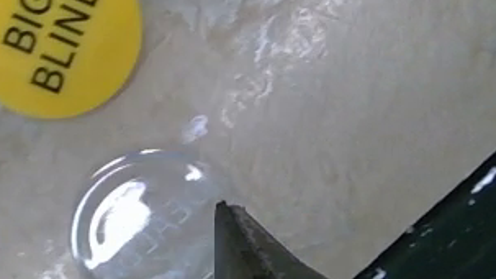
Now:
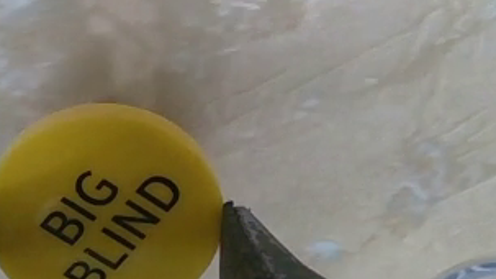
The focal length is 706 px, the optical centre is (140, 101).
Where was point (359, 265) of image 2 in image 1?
[1, 192]
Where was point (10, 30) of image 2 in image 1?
out of view
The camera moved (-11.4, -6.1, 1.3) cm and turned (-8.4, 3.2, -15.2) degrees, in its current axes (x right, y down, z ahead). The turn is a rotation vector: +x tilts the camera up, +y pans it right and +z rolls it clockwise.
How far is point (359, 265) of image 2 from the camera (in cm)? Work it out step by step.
Same point in image 1: (1, 192)
Lens distortion: small
With the camera's turn undone = (1, 192) rotated by (8.4, -3.2, 15.2) degrees = (-45, 45)
Parallax in x = -45 - 359 = -404 px
Pixels from centre = -45 - 140 = -185 px
Depth = (focal length * move right - pixels from centre * move ahead) / parallax = (706 * (-11.4) - (-185) * 1.3) / (-404) = (-8048.4 - (-240.5)) / (-404) = -7807.9 / (-404) = 19.3 cm
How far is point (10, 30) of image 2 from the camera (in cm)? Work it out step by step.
Same point in image 1: out of view, so can't triangulate
Estimated depth ~ 16.3 cm
